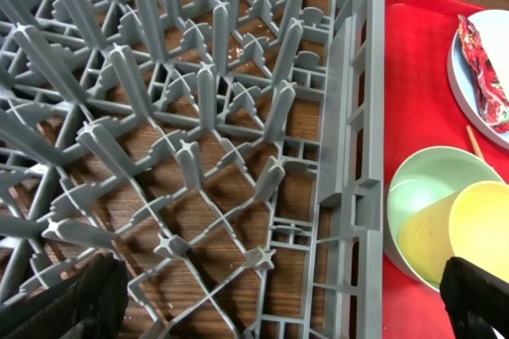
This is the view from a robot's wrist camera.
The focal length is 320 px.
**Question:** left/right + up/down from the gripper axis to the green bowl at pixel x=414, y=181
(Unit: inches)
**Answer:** right: 4.8 / down: 3.0

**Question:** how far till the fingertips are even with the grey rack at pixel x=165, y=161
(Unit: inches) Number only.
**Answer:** 6.7

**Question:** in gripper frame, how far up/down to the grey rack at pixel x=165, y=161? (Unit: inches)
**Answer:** down: 1.8

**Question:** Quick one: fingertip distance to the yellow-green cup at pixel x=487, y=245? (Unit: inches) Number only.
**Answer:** 7.9

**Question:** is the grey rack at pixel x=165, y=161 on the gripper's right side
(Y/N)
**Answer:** N

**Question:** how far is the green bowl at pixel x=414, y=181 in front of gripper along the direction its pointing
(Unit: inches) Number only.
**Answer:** 7.5

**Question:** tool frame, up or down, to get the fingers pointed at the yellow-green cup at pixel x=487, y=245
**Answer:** down

